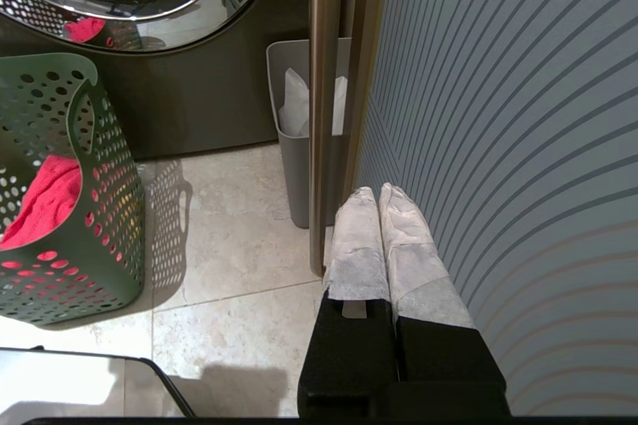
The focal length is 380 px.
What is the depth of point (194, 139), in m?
0.878
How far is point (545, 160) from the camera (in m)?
0.197
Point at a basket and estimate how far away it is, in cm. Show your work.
Pixel: (108, 194)
Edges: (56, 53), (56, 324)
Apparent span = 324 - 53 = 271 px
Physical span ~ 47.3 cm
Distance = focal length * physical span / apparent span = 380 * 47.3 / 271 = 66.3 cm
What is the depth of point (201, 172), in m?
0.906
